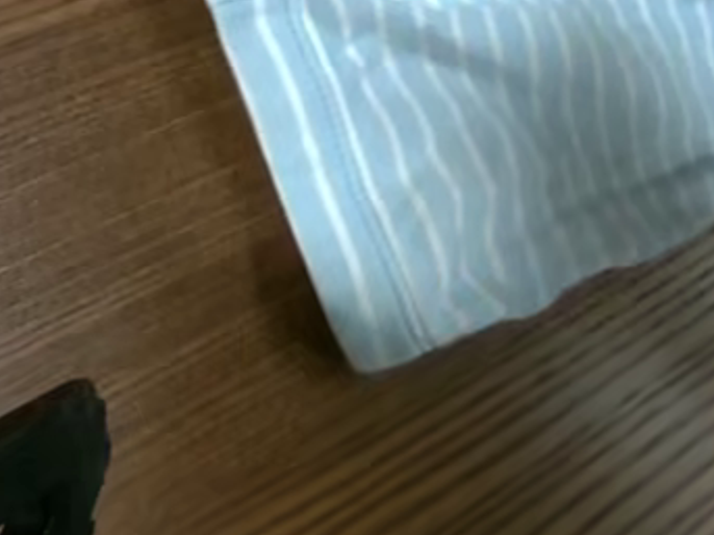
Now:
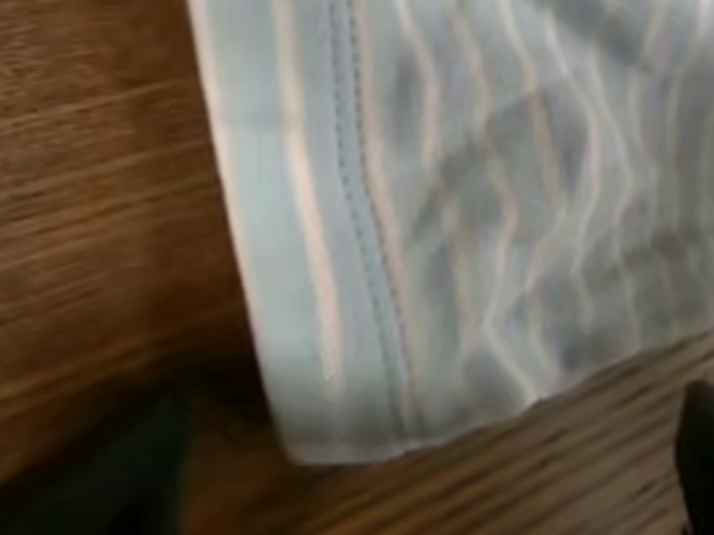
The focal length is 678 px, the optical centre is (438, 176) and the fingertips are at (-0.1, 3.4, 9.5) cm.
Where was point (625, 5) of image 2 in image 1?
[509, 57]
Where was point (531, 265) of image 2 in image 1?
[485, 228]
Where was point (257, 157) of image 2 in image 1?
[299, 188]
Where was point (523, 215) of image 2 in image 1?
[468, 197]
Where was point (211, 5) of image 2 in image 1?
[259, 110]
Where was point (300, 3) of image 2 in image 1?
[306, 100]
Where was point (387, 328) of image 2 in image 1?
[393, 275]
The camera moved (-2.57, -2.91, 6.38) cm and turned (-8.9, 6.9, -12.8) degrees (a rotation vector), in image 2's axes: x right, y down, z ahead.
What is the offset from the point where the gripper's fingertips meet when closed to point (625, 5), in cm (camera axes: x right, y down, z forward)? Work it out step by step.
Same point in image 1: (509, 57)
Lens distortion: small
Without the rotation = (509, 57) rotated by (8.9, -6.9, 12.8) degrees = (466, -43)
Shift in x = 466 - 625 = -159 px
Pixels from centre = 466 - 438 = 28 px
Depth = (focal length × move right - pixels from centre × move ahead) / shift = (678 × (-2.57) - 28 × 6.38) / (-159) = (-1742.46 - 178.64) / (-159) = -1921.1 / (-159) = 12.1 cm
Right of the camera = (x - centre x) × depth / focal length = (625 - 438) × 12.1 / 678 = 3.3 cm
Down from the camera = (y - centre y) × depth / focal length = (5 - 176) × 12.1 / 678 = -3.1 cm
From the fingertips = (right, down, depth) - fingertips = (3.3, -3.1, 12.1) - (-0.1, 3.4, 9.5) = (3.4, -6.5, 2.6) cm
If I closed now, would that point be between the fingertips? no
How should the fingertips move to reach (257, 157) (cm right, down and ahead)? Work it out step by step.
Same point in image 1: (299, 188)
Lens distortion: small
Without the rotation = (299, 188) rotated by (8.9, -6.9, 12.8) degrees = (222, 39)
Shift in y = 39 - 157 = -118 px
Pixels from centre = 39 - 176 = -137 px
Depth = (focal length × move down - pixels from centre × move ahead) / shift = (678 × (-2.91) - (-137) × 6.38) / (-118) = (-1972.98 - (-874.06)) / (-118) = -1098.92 / (-118) = 9.3 cm
Right of the camera = (x - centre x) × depth / focal length = (257 - 438) × 9.3 / 678 = -2.5 cm
Down from the camera = (y - centre y) × depth / focal length = (157 - 176) × 9.3 / 678 = -0.3 cm
From the fingertips = (right, down, depth) - fingertips = (-2.5, -0.3, 9.3) - (-0.1, 3.4, 9.5) = (-2.4, -3.7, -0.2) cm
If I closed now, would that point be between the fingertips? no
